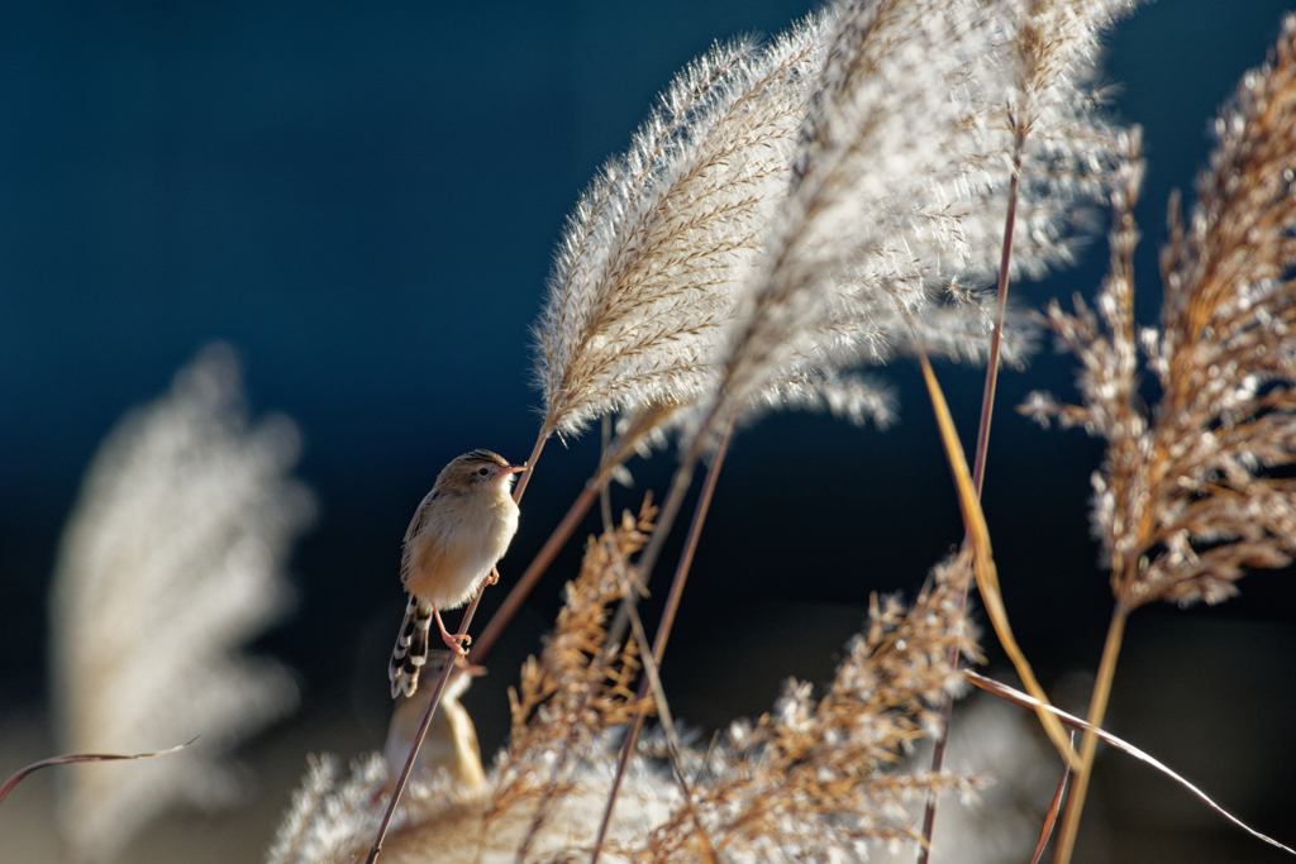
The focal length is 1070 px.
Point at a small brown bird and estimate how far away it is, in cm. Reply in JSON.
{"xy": [452, 553], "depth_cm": 43.9}
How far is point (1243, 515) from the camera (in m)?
0.281
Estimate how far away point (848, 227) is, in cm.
25.1
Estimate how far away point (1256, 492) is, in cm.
27.9
